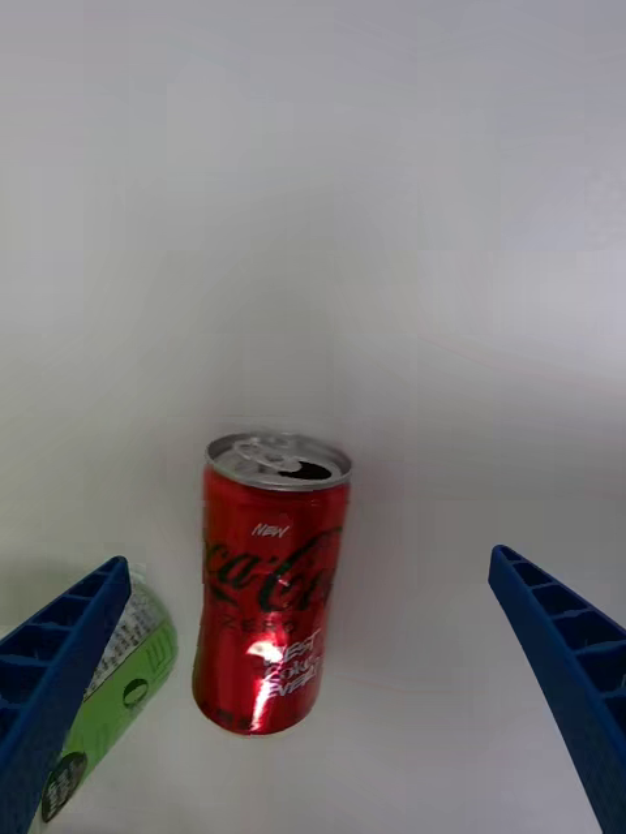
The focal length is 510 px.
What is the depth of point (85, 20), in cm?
19.5
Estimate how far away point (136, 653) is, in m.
0.223
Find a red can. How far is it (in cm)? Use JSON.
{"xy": [273, 579], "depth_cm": 16.6}
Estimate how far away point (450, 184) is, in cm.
17.0
